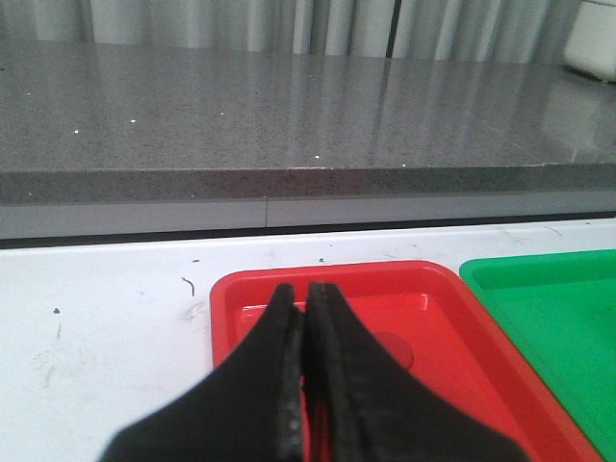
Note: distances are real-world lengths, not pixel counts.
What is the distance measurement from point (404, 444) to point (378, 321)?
17.12 inches

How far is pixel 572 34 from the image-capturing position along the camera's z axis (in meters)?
1.235

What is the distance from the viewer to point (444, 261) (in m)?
0.594

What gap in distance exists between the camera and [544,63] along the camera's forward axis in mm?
1344

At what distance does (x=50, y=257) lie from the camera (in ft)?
1.761

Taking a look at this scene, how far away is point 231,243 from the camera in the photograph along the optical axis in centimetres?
59.3

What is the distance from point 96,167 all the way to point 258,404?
20.26 inches

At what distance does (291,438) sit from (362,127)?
688mm

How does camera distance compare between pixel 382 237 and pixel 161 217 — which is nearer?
pixel 161 217

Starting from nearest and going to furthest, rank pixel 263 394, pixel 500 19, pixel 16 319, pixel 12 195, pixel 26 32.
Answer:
pixel 263 394 → pixel 16 319 → pixel 12 195 → pixel 26 32 → pixel 500 19

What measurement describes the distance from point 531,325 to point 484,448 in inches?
19.29

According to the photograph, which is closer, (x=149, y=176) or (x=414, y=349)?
(x=414, y=349)

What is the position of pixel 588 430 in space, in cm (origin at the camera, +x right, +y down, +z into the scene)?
(20.8, 16.4, 35.3)

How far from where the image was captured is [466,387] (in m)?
0.416

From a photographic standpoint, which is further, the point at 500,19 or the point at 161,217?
the point at 500,19

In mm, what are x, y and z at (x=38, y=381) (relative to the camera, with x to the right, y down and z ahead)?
(-221, 141, 389)

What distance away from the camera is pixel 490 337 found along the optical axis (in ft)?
1.418

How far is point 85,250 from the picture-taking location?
553 millimetres

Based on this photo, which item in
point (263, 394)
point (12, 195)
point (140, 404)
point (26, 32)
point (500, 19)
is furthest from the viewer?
point (500, 19)

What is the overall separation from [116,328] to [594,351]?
462 millimetres

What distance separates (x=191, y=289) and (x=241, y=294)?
2.56 inches

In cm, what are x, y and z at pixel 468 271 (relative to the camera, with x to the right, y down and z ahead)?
(17.6, 6.9, 52.4)

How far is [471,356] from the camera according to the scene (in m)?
0.448
